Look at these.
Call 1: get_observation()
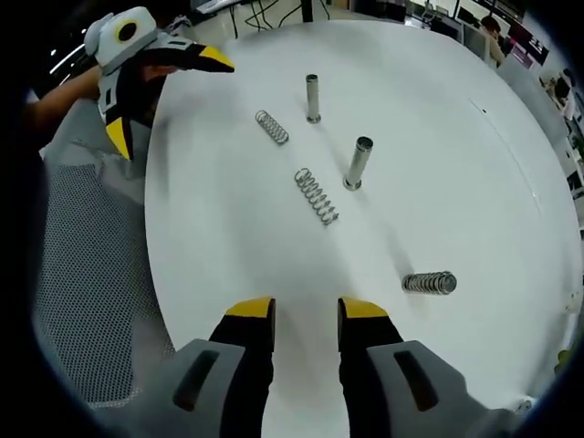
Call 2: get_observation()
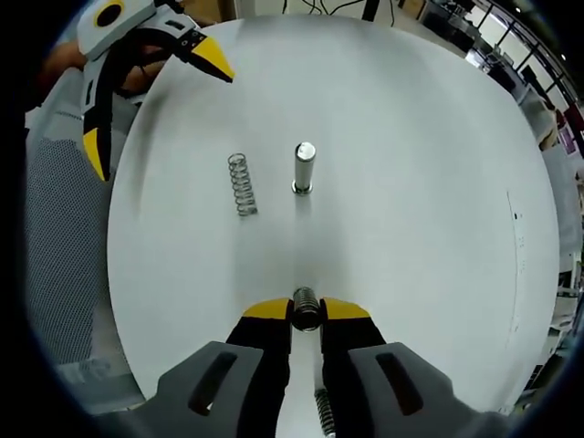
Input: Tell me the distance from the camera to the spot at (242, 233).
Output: 147 mm.
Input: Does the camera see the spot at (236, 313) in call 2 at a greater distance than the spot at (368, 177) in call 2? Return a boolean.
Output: False
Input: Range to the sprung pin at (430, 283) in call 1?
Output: 100 mm.
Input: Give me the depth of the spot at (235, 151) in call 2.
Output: 163 mm.
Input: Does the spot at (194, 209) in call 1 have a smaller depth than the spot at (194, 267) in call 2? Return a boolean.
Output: False
